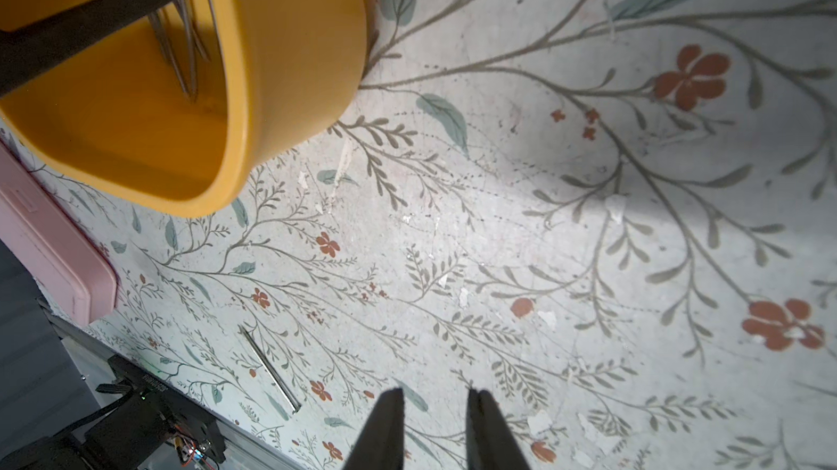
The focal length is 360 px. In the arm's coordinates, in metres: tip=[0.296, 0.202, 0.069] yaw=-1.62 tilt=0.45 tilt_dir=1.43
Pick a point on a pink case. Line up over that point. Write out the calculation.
Pink case: at (25, 224)
Spot straight below the gripper: (508, 278)
Error right in the image ≈ -0.423 m
Error up in the image ≈ -0.062 m (measured parallel to the ground, though from here the point appears above the landing spot)
Image right, in the arm's axes = (cos(yaw), sin(yaw)) = (cos(-1.62), sin(-1.62)) = (-0.049, -0.999)
Image up, in the arm's axes = (-sin(yaw), cos(yaw)) = (0.999, -0.049)
Move = error right × image right + error up × image up = -0.423 × (-0.049, -0.999) + (-0.062) × (0.999, -0.049) = (-0.041, 0.426) m
New position = tip + move = (0.296, 0.202) + (-0.041, 0.426) = (0.255, 0.628) m
Length of the move = √((-0.041)² + 0.426²) = 0.428 m
Already lined up (within 0.02 m)? 0.428 ≥ 0.02, so no
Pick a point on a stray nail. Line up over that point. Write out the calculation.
Stray nail: at (269, 368)
Spot straight below the gripper: (508, 278)
Error right in the image ≈ -0.173 m
Error up in the image ≈ -0.131 m
Image right, in the arm's axes = (cos(yaw), sin(yaw)) = (cos(-1.62), sin(-1.62)) = (-0.049, -0.999)
Image up, in the arm's axes = (-sin(yaw), cos(yaw)) = (0.999, -0.049)
Move = error right × image right + error up × image up = -0.173 × (-0.049, -0.999) + (-0.131) × (0.999, -0.049) = (-0.122, 0.179) m
New position = tip + move = (0.296, 0.202) + (-0.122, 0.179) = (0.174, 0.381) m
Length of the move = √((-0.122)² + 0.179²) = 0.217 m
Already lined up (within 0.02 m)? 0.217 ≥ 0.02, so no
